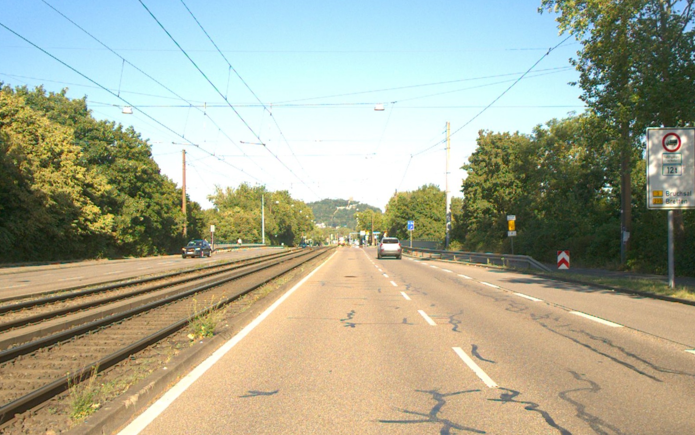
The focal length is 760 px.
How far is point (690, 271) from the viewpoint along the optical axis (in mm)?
29990

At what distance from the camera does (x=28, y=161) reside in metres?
55.1

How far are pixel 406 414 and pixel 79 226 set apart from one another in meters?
57.8

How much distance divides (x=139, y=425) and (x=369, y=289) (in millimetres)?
17505

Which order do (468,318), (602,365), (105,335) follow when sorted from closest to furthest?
1. (602,365)
2. (105,335)
3. (468,318)

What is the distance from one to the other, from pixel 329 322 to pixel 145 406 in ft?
24.2

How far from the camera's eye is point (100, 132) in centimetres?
6983

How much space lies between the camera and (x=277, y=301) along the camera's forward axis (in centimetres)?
1870

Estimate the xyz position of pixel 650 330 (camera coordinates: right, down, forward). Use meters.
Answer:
(5.29, 1.88, 13.06)

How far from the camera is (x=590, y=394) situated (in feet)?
25.2

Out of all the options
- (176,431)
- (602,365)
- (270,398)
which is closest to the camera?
(176,431)

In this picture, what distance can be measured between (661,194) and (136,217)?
57078mm

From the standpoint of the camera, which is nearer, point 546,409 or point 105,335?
point 546,409

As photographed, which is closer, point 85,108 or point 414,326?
point 414,326

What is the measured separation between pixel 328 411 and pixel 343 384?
1.22 m

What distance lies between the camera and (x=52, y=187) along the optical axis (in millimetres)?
53483

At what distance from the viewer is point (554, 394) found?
7.63m

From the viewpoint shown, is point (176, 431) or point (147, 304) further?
point (147, 304)

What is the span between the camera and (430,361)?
972cm

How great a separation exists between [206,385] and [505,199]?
5111 centimetres

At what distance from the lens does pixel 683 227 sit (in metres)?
31.4

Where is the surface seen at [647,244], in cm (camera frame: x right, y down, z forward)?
(1397, 118, 3498)

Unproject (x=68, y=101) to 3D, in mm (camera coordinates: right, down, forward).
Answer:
(-25889, -10248, 71783)
